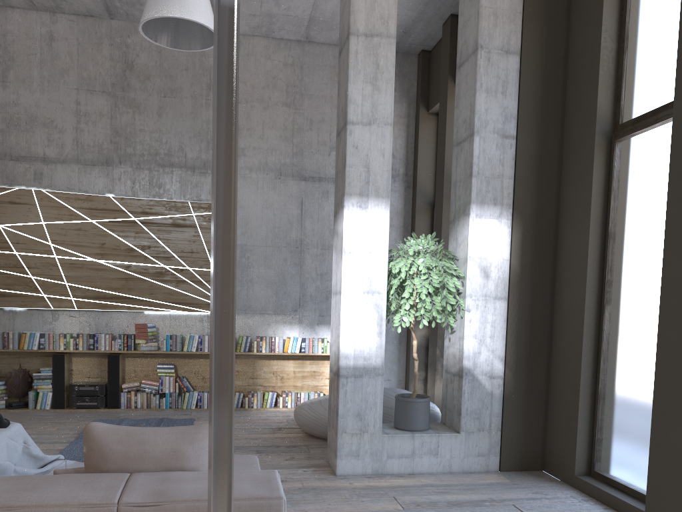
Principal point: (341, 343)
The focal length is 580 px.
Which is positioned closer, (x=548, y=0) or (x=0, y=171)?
(x=548, y=0)

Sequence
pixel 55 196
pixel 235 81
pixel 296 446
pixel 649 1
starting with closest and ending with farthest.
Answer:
1. pixel 235 81
2. pixel 649 1
3. pixel 296 446
4. pixel 55 196

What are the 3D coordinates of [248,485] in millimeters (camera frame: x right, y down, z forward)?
(-374, 574, 2370)

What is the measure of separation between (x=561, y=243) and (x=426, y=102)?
13.2 ft

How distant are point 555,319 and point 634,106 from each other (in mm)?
1847

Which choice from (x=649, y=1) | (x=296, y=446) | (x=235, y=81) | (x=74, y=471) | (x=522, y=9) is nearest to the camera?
(x=235, y=81)

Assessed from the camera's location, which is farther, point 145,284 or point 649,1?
point 145,284

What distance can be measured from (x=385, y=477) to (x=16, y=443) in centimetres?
306

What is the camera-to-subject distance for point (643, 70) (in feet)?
15.0

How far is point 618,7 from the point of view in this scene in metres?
4.78

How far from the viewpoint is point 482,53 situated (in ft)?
16.8

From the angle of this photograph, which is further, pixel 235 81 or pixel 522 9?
pixel 522 9

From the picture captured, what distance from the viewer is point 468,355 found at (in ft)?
17.4

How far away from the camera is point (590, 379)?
5.00m

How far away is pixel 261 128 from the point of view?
26.6 ft

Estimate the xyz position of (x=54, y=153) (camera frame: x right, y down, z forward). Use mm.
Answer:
(-3743, -2489, 7643)

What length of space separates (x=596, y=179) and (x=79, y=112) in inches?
253

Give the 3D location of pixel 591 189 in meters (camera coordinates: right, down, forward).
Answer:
(2.09, -1.29, 4.87)

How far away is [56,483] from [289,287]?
6.22m

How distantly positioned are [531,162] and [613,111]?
743mm

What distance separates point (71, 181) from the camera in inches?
303

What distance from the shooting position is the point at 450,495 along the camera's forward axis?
15.6ft

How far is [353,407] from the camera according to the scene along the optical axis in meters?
5.15
